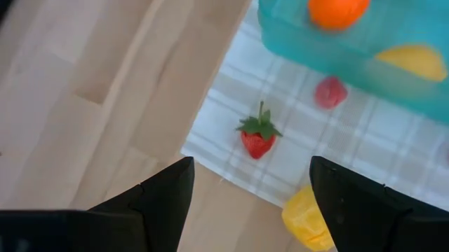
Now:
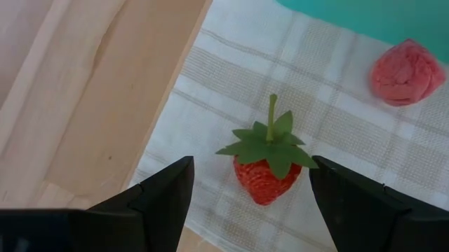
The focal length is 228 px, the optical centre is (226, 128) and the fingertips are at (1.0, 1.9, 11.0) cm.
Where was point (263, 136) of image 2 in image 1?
[256, 122]
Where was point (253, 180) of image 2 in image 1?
[251, 144]
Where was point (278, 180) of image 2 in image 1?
[265, 144]
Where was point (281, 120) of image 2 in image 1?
[265, 114]
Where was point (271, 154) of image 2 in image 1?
[261, 130]
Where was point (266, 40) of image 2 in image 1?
[259, 70]
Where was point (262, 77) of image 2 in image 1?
[257, 90]
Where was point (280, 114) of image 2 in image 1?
[265, 111]
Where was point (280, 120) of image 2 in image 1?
[265, 114]
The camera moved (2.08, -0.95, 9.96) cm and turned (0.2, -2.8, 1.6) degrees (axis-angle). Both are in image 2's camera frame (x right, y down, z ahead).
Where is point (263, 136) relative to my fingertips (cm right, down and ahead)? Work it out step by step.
Match in image 1: (256, 122)
Lens distortion: small, but the point shifts too little to triangulate reliably
Depth ≈ 10.3 cm
Right of the camera = (x − centre x) × depth / focal length = (263 − 226) × 10.3 / 228 = 1.7 cm
Down from the camera = (y − centre y) × depth / focal length = (136 − 128) × 10.3 / 228 = 0.4 cm
Offset = (right, down, depth) − fingertips = (1.7, 0.4, 10.3) − (1.0, 1.9, 11.0) = (0.7, -1.5, -0.7) cm
Is that point where the fingertips would close? maybe
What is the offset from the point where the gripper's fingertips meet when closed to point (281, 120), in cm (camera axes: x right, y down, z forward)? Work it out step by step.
Match in image 1: (265, 114)
Lens distortion: small
With the camera's turn undone = (265, 114) rotated by (-0.2, 2.8, -1.6) degrees = (276, 113)
Disparity in y = 113 − 120 = -7 px, too small to triangulate
Depth ≈ 10.9 cm
Right of the camera = (x − centre x) × depth / focal length = (281 − 226) × 10.9 / 228 = 2.6 cm
Down from the camera = (y − centre y) × depth / focal length = (120 − 128) × 10.9 / 228 = -0.4 cm
Offset = (right, down, depth) − fingertips = (2.6, -0.4, 10.9) − (1.0, 1.9, 11.0) = (1.6, -2.3, -0.1) cm
Is that point where the fingertips would close? no
